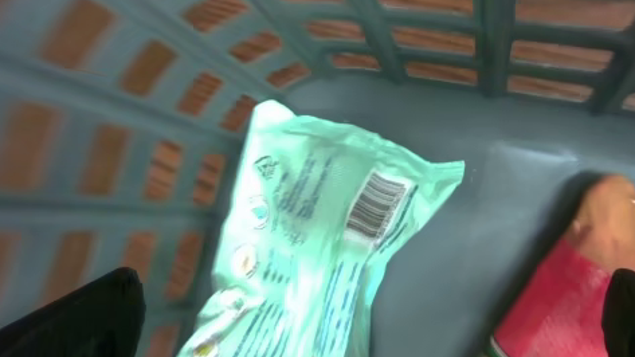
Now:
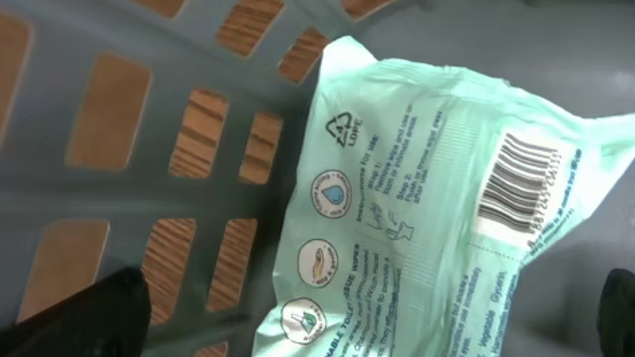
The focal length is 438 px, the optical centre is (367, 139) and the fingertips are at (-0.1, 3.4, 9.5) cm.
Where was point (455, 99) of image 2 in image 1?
[343, 148]
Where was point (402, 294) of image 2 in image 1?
[298, 281]
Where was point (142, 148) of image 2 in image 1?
[124, 183]
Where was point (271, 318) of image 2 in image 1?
[211, 303]
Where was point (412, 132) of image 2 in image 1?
[312, 170]
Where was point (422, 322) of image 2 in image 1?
[309, 299]
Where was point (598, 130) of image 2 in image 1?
[436, 171]
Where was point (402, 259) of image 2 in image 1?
[298, 257]
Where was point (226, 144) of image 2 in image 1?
[182, 179]
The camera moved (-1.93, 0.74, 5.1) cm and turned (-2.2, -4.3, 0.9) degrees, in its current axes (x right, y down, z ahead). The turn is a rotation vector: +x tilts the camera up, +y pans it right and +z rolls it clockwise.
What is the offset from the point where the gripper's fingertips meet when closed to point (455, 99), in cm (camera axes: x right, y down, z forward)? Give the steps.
Same point in image 1: (343, 148)
Lens distortion: small
Without the rotation = (343, 148) rotated by (2.2, 4.3, -0.9) degrees = (376, 131)
Parallax in x = 376 − 455 = -79 px
Pixels from centre = 376 − 367 = 9 px
Depth = (focal length × move right − pixels from centre × move ahead) / parallax = (438 × (-1.93) − 9 × 5.1) / (-79) = (-845.34 − 45.9) / (-79) = -891.24 / (-79) = 11.3 cm
Right of the camera = (x − centre x) × depth / focal length = (455 − 367) × 11.3 / 438 = 2.3 cm
Down from the camera = (y − centre y) × depth / focal length = (99 − 139) × 11.3 / 438 = -1.0 cm
From the fingertips = (right, down, depth) − fingertips = (2.3, -1.0, 11.3) − (-0.1, 3.4, 9.5) = (2.4, -4.4, 1.8) cm
Would the fingertips close on that exact spot? no
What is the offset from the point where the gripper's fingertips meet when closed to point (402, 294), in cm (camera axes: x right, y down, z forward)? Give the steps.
Same point in image 1: (298, 281)
Lens distortion: small
Without the rotation = (298, 281) rotated by (2.2, 4.3, -0.9) degrees = (334, 262)
Parallax in x = 334 − 402 = -68 px
Pixels from centre = 334 − 367 = -33 px
Depth = (focal length × move right − pixels from centre × move ahead) / parallax = (438 × (-1.93) − (-33) × 5.1) / (-68) = (-845.34 − (-168.3)) / (-68) = -677.04 / (-68) = 10.0 cm
Right of the camera = (x − centre x) × depth / focal length = (402 − 367) × 10.0 / 438 = 0.8 cm
Down from the camera = (y − centre y) × depth / focal length = (294 − 139) × 10.0 / 438 = 3.5 cm
From the fingertips = (right, down, depth) − fingertips = (0.8, 3.5, 10.0) − (-0.1, 3.4, 9.5) = (0.9, 0.1, 0.5) cm
Would the fingertips close on that exact spot? yes
